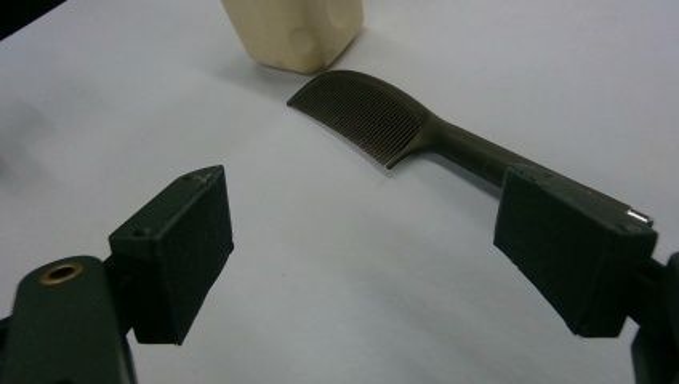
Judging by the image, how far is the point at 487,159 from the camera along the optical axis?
17.9 centimetres

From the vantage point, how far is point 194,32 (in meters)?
0.352

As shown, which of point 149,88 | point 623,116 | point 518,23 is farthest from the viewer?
point 149,88

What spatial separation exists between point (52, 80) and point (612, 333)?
1.553ft

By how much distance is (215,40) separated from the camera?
1.095ft

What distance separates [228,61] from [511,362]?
0.302 meters

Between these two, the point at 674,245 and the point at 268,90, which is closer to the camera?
the point at 674,245

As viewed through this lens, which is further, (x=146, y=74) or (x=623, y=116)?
(x=146, y=74)

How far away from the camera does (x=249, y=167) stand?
231mm

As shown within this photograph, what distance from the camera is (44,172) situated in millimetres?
273

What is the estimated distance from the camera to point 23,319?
0.056m

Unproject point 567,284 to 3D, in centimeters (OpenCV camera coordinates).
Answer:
(5.2, 2.1, 7.8)

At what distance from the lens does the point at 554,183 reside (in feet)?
0.282

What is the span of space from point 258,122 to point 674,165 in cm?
24.2

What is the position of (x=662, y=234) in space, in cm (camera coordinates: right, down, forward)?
(14.4, 1.9, 15.4)

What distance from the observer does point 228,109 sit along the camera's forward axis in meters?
0.270

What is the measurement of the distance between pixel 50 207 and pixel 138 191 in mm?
71

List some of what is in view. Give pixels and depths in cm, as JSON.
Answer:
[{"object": "comb", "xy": [383, 120], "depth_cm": 22.0}]
